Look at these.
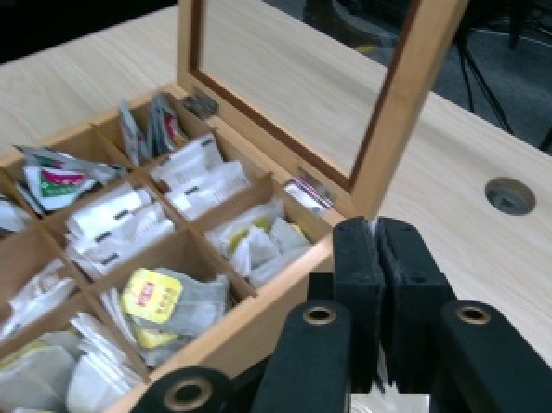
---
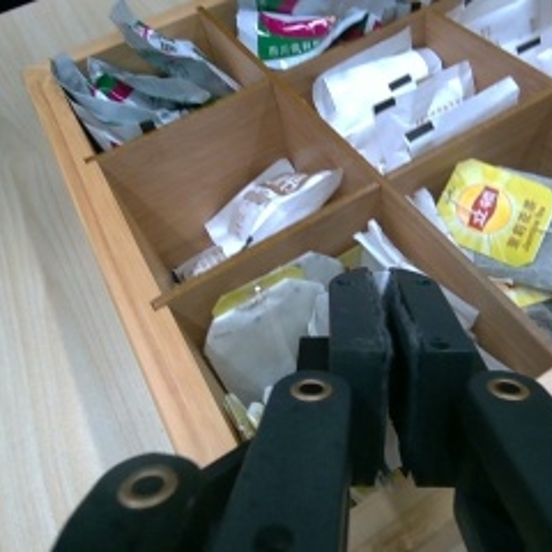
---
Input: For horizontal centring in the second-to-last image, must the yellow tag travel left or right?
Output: Right.
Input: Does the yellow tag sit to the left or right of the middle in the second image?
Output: Right.
